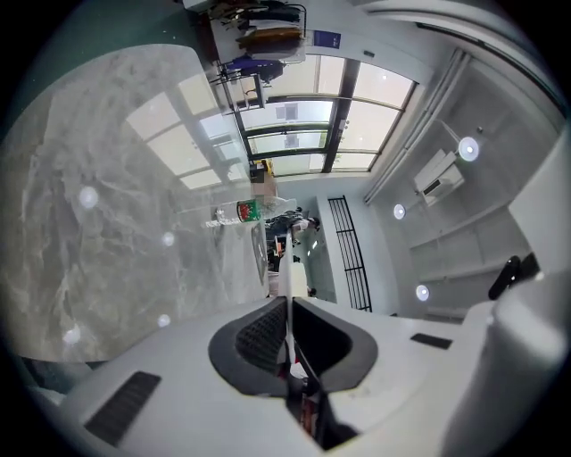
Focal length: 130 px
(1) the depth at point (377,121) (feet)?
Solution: 9.2 ft
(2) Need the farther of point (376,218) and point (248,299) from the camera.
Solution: point (376,218)
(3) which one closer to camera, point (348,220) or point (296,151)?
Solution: point (296,151)
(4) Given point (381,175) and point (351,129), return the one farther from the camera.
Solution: point (381,175)
